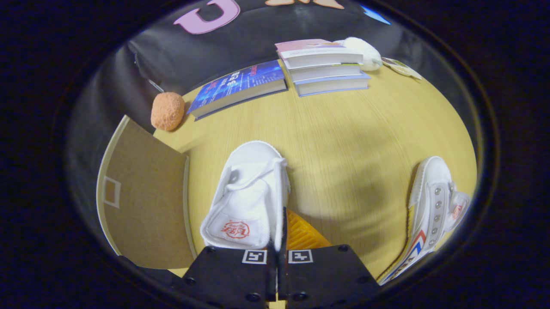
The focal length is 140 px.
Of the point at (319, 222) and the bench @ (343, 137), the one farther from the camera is the bench @ (343, 137).
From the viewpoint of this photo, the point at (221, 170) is 22.9cm away.
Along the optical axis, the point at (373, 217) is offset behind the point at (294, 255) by 7.4cm.
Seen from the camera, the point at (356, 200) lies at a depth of 15.5cm.
